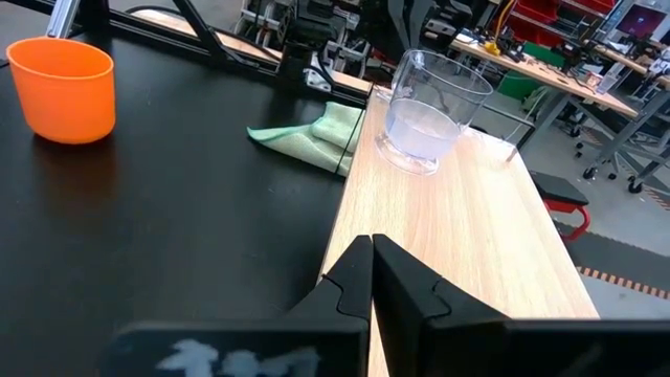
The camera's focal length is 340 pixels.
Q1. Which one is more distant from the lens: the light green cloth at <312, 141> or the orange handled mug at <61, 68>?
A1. the light green cloth

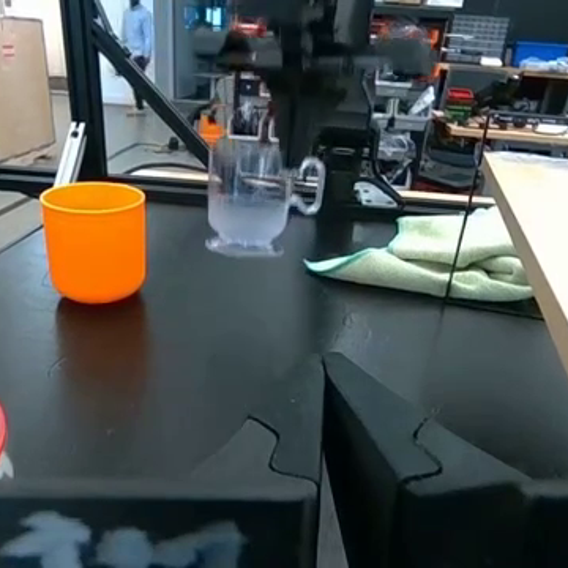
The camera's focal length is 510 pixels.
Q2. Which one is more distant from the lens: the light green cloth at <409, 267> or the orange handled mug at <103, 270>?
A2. the light green cloth

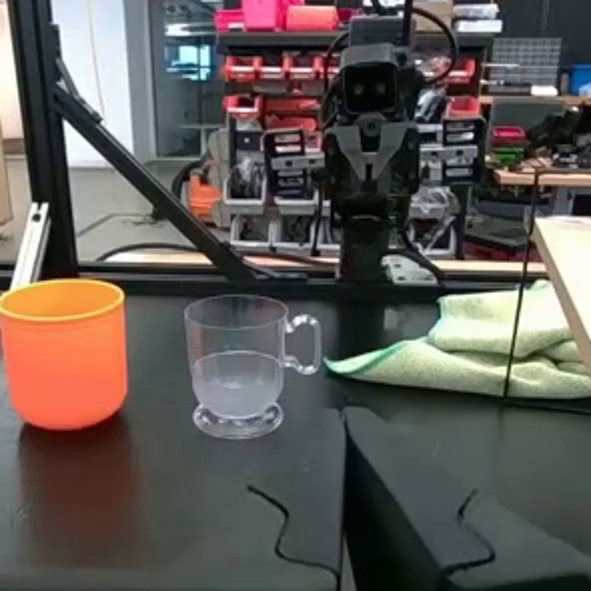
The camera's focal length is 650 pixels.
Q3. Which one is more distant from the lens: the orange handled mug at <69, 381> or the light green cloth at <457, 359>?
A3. the light green cloth

